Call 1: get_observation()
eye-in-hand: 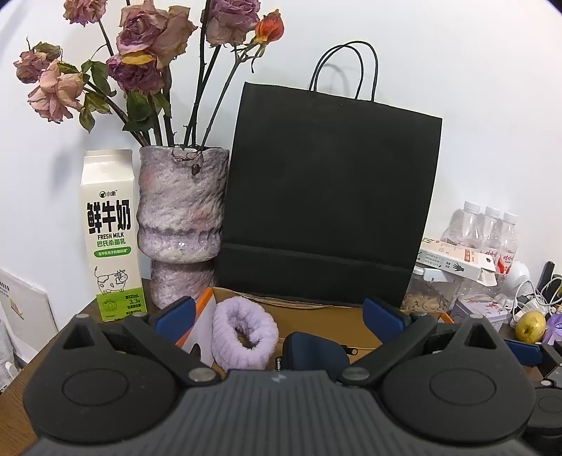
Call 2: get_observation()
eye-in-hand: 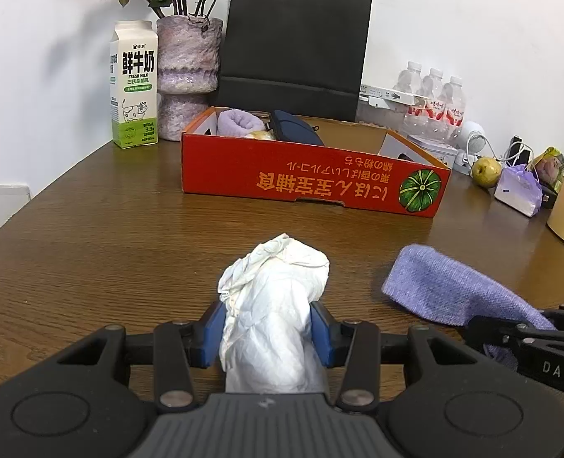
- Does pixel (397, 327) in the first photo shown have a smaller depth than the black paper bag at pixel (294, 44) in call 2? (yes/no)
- Yes
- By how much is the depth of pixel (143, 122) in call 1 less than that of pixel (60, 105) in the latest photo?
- 11.4 inches
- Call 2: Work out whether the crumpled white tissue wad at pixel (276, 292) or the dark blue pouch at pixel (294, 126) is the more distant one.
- The dark blue pouch
